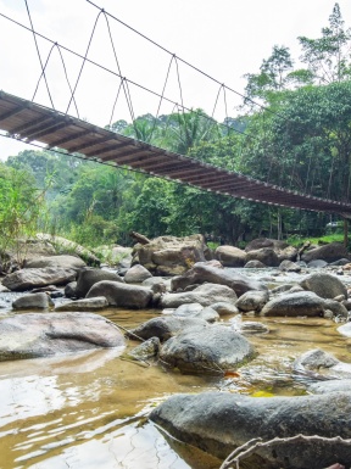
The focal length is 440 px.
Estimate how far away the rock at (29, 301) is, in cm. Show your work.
Opposite edges: (12, 303), (50, 302)
Real span ≈ 34.7 cm
Span in the image = sqrt((50 - 12)^2 + (303 - 302)^2) = 38 px
Distance = focal length * real span / span in the image = 440 * 34.7 / 38 = 401.8 cm
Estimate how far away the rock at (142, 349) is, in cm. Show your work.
Opposite edges: (131, 358), (159, 338)
Real span ≈ 17.2 cm
Span in the image = sqrt((159 - 131)^2 + (358 - 338)^2) = 34 px
Distance = focal length * real span / span in the image = 440 * 17.2 / 34 = 222.6 cm
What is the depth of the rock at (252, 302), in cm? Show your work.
Opposite edges: (236, 301), (268, 301)
Real span ≈ 29.3 cm
Span in the image = 268 - 236 = 32 px
Distance = focal length * real span / span in the image = 440 * 29.3 / 32 = 402.9 cm
